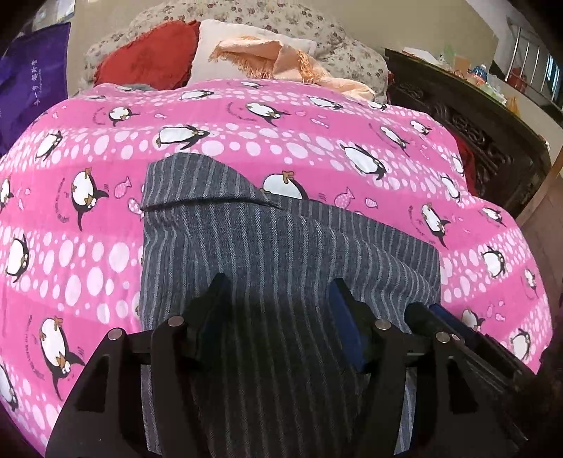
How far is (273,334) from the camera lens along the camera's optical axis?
10.1 cm

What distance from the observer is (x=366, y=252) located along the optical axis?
124 millimetres

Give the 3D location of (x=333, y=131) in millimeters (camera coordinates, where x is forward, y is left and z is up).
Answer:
(233, -65, 117)

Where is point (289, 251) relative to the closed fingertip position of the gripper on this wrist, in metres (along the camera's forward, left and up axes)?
(-0.016, -0.006, 0.024)

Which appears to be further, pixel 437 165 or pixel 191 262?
pixel 437 165

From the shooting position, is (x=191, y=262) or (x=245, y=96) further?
(x=245, y=96)

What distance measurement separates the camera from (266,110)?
232 mm

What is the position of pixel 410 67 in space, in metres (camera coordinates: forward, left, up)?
(0.669, -0.635, 0.784)

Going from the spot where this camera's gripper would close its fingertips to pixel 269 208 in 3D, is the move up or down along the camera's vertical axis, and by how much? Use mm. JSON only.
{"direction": "up", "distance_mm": 46}

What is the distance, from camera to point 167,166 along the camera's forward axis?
0.386 ft

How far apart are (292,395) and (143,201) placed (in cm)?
13.5

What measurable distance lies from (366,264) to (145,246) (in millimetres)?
139

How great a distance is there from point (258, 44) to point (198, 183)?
532 millimetres

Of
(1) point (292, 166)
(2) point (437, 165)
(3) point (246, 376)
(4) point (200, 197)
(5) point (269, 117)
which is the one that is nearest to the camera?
(3) point (246, 376)

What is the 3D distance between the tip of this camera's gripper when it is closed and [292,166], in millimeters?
99

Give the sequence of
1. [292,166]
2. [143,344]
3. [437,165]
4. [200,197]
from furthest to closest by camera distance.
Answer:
[437,165], [292,166], [200,197], [143,344]

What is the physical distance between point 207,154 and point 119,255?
106 mm

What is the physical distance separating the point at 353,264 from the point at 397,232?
0.070m

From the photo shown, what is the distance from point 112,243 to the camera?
13.1cm

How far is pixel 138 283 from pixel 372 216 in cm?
19.3

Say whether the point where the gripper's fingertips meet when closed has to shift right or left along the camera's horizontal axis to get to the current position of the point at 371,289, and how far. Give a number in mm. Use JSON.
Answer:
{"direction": "right", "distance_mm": 60}

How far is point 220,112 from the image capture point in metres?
0.215

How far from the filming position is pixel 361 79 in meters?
0.672

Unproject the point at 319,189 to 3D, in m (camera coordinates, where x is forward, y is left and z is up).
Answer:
(0.173, -0.033, 0.033)

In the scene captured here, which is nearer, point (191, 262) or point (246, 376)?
point (246, 376)

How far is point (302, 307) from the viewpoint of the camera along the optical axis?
0.112 metres

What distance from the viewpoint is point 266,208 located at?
11.4 cm
